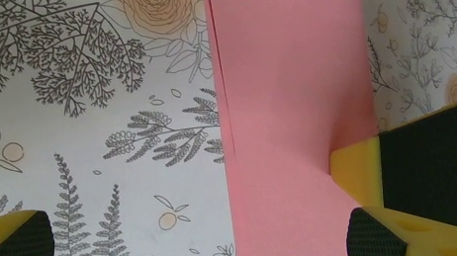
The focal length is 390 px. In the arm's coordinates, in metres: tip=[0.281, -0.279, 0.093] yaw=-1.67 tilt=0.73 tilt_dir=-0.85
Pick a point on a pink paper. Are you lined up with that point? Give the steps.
Pink paper: at (286, 29)
Where the gripper would land if lowered straight down: (102, 177)
Gap right in the image ≈ 0.096 m
Gap up in the image ≈ 0.069 m
Image right, in the arm's axes = (cos(yaw), sin(yaw)) = (cos(-1.67), sin(-1.67)) = (-0.099, -0.995)
Image up, in the arm's axes = (-sin(yaw), cos(yaw)) = (0.995, -0.099)
Move = gap right * image right + gap up * image up = 0.096 * (-0.099, -0.995) + 0.069 * (0.995, -0.099) = (0.059, -0.102) m
New position = tip + move = (0.281, -0.279) + (0.059, -0.102) = (0.340, -0.381) m
Distance to move = sqrt(0.059^2 + (-0.102)^2) = 0.118 m
Lined up (within 0.02 m)? 0.118 >= 0.02, so no
